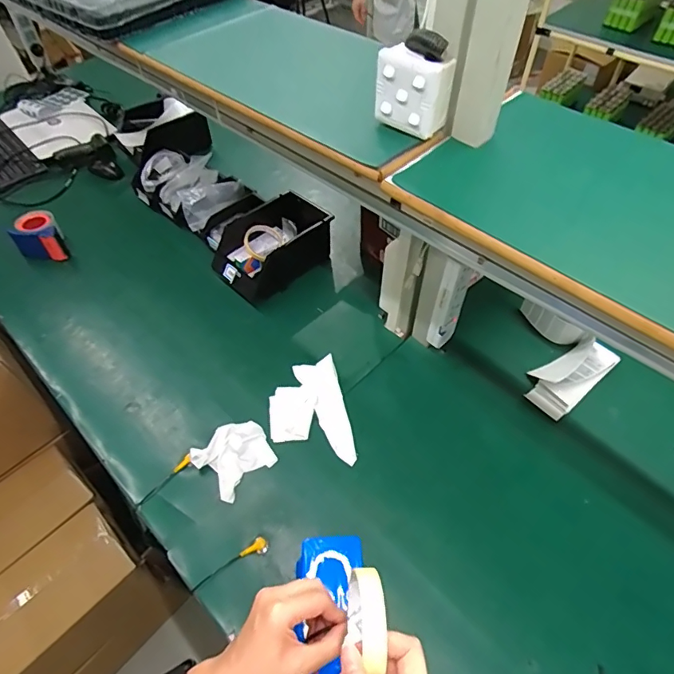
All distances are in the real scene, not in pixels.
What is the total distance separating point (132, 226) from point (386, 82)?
97.6cm

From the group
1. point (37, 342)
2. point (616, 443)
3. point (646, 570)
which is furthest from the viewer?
point (37, 342)

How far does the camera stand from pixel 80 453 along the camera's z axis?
1267 mm

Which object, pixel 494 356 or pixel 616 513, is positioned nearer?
pixel 616 513

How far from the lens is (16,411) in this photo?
3.641 ft

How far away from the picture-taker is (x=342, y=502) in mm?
761

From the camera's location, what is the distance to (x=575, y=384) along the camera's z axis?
0.883 meters

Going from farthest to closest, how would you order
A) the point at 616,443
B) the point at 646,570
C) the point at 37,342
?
the point at 37,342 → the point at 616,443 → the point at 646,570

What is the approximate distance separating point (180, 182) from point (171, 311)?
39.8cm

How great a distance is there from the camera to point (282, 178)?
4.496 ft

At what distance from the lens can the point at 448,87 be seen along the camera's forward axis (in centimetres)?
55.5

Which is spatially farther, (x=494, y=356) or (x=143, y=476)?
(x=494, y=356)

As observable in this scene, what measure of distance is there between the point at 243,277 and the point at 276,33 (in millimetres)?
567

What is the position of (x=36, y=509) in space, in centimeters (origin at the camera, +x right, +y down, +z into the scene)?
(-73.4, 42.1, 112.7)

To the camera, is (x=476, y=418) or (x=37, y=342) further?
(x=37, y=342)

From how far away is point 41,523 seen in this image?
111.4 centimetres

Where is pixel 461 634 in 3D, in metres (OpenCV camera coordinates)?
(0.177, 0.423, 0.657)

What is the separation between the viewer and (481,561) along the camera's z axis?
70.4 centimetres

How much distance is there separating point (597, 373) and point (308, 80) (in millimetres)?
1012

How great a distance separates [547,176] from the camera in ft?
1.852

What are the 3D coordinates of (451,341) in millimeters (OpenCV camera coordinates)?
(239, 10, 958)

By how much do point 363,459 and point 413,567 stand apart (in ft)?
0.597

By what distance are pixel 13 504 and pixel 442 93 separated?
129.5 cm
